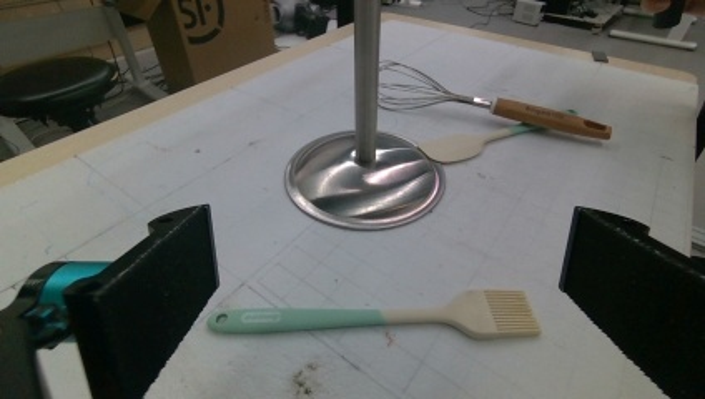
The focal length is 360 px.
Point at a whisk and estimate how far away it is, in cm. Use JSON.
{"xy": [418, 93], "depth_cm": 46.7}
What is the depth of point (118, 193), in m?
0.317
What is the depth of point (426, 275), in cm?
25.2
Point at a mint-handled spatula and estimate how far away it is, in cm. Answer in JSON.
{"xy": [491, 313], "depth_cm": 22.3}
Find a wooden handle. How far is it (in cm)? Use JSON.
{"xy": [519, 112], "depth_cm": 38.4}
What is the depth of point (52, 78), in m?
0.976
